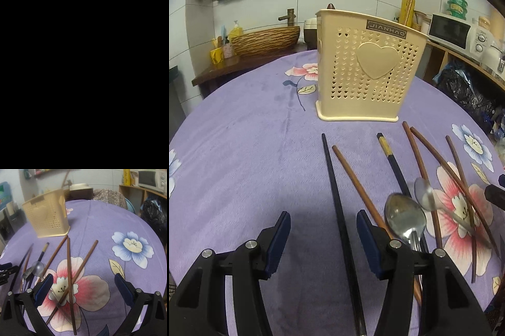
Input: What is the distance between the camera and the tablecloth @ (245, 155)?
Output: 0.163 m
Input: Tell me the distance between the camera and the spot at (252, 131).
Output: 0.189 m
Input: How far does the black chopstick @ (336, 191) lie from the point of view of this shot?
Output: 0.150 m
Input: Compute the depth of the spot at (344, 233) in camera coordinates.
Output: 0.126 m
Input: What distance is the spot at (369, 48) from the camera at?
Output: 0.141 m
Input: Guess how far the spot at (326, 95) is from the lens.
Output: 0.191 m
